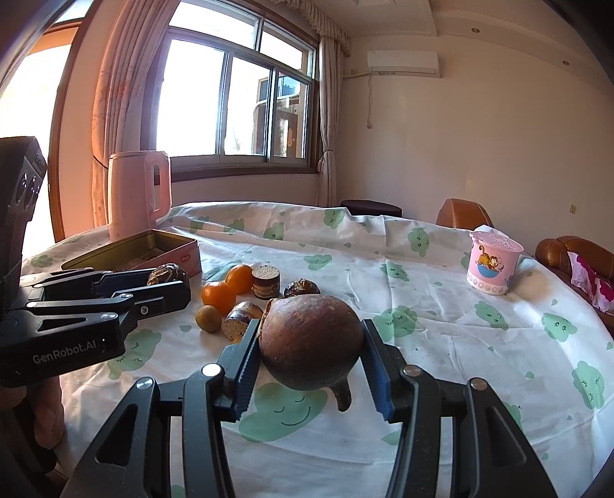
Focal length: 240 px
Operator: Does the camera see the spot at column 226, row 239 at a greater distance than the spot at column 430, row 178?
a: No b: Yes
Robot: a
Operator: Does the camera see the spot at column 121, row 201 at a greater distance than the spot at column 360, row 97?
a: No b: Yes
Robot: a
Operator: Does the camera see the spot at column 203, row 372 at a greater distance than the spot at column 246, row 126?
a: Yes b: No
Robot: b
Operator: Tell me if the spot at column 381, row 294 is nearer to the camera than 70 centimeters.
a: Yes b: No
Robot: a
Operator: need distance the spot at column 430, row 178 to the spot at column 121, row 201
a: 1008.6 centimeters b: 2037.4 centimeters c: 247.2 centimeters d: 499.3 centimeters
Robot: c
